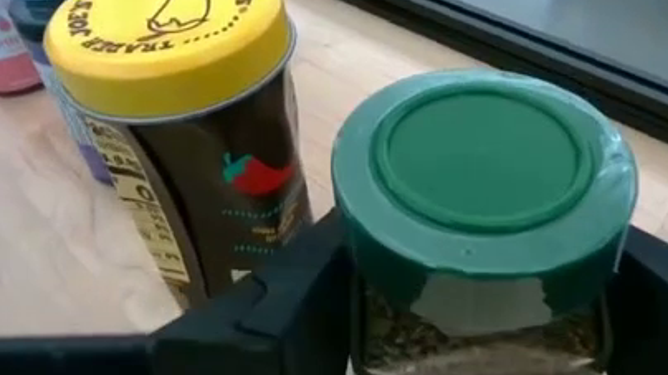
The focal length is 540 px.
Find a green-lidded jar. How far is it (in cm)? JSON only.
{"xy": [485, 172], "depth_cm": 7.3}
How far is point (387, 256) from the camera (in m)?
0.067
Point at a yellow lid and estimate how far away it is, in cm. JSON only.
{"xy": [169, 37], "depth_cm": 10.2}
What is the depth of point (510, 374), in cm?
7.3
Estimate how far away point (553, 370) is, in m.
0.073
